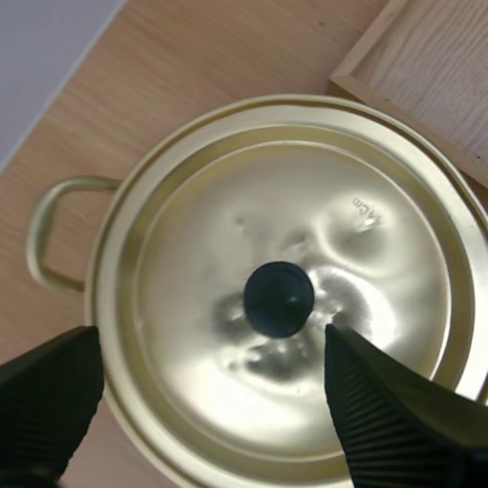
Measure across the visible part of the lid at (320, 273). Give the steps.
True size ≈ 17.1 cm
Edge pixels: (111, 401), (465, 185)
Size in pixels = √((465 - 111)² + (401 - 185)²) = 415 px
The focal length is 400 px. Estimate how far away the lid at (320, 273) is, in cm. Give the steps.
Depth = focal length × true size / size in pixels = 400 × 17.1 / 415 = 16.5 cm
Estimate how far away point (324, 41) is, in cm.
24.1
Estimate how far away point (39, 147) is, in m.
0.265
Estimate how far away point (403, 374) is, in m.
0.080
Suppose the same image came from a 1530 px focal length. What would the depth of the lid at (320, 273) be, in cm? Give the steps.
Depth = focal length × true size / size in pixels = 1530 × 17.1 / 415 = 63.0 cm
